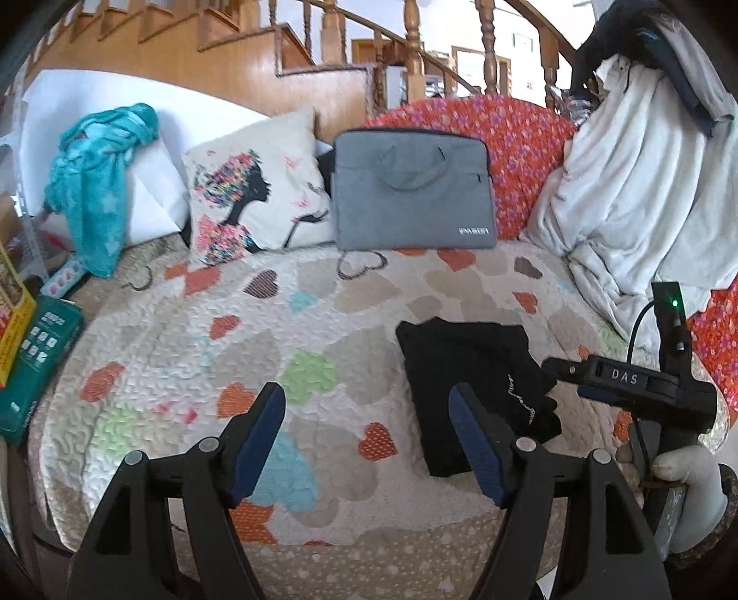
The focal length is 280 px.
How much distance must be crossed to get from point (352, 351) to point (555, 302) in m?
0.410

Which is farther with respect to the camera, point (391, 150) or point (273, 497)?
point (391, 150)

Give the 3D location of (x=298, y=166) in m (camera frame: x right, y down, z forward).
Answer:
(-0.156, -0.325, 0.566)

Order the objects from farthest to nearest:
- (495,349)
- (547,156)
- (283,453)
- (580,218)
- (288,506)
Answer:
(547,156)
(580,218)
(495,349)
(283,453)
(288,506)

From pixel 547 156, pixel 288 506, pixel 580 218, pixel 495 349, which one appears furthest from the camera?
pixel 547 156

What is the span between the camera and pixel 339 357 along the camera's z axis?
388 mm

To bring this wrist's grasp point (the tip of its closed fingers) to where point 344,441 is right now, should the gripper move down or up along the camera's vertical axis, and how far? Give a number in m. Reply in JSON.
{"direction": "down", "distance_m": 0.108}

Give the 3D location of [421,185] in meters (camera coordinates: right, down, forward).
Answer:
(0.121, -0.281, 0.585)

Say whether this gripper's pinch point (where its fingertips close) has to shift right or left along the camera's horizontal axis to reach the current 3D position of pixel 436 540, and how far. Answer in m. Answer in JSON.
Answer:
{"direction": "right", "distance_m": 0.066}

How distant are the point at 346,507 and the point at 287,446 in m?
0.096

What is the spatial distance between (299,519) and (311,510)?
1.7 cm

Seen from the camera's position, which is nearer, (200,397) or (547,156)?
(200,397)

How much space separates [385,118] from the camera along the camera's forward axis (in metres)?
0.556

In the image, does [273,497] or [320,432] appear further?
[320,432]

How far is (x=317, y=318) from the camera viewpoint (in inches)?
18.06

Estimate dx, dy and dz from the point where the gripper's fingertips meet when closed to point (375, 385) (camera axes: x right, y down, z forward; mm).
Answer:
(10, 58, 214)

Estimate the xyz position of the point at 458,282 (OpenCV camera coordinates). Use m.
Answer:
(0.173, -0.054, 0.520)

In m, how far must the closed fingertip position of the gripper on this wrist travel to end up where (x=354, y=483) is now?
0.184

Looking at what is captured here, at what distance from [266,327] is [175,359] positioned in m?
0.171

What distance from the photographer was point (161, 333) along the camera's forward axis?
1.376ft

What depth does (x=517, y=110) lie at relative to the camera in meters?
0.511

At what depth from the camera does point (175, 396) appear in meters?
0.324

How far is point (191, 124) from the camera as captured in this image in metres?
0.605

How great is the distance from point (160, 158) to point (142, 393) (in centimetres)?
65.2

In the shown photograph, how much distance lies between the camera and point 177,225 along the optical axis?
0.641 meters

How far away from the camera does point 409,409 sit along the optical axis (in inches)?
12.39

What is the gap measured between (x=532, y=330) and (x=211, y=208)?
0.705 m
